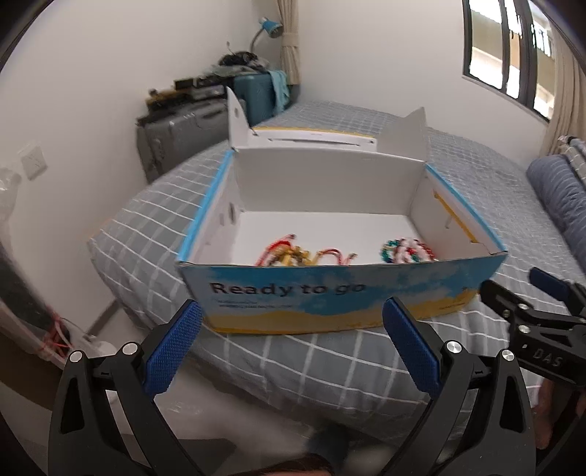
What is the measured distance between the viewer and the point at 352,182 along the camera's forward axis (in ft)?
1.183

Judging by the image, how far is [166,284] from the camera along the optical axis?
0.283 metres

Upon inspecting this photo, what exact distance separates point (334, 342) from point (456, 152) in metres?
1.094

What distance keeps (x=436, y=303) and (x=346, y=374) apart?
0.424 ft

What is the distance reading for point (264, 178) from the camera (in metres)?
0.351

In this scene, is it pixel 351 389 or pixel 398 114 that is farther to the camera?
pixel 398 114

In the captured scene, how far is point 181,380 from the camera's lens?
2.165 feet

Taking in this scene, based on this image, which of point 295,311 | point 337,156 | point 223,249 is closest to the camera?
point 295,311

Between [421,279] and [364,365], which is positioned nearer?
[421,279]

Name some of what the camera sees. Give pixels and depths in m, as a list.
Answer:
- grey suitcase (175, 135): 0.614 m

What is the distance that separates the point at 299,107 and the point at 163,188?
0.976 metres

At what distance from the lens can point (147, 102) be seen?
2.122 feet

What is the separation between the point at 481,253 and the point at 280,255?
10.81 inches

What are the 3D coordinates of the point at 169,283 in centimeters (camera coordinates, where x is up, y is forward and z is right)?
(-6.2, 28.4, -17.4)

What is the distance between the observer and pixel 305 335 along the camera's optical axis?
23.5cm

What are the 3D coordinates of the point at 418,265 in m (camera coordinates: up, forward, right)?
(-0.020, 0.159, 0.102)

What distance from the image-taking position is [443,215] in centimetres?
29.4

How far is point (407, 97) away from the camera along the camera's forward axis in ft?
3.151
